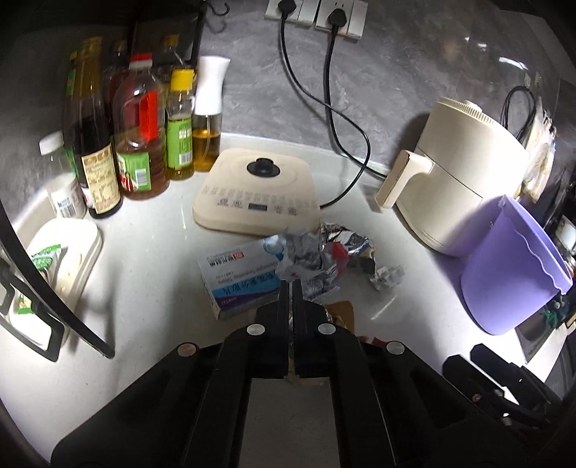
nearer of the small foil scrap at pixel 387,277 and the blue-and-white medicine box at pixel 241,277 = blue-and-white medicine box
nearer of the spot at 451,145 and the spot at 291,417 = spot at 291,417
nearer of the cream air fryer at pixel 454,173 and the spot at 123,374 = spot at 123,374
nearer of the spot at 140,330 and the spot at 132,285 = spot at 140,330
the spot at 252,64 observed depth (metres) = 0.320
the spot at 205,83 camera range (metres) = 0.280
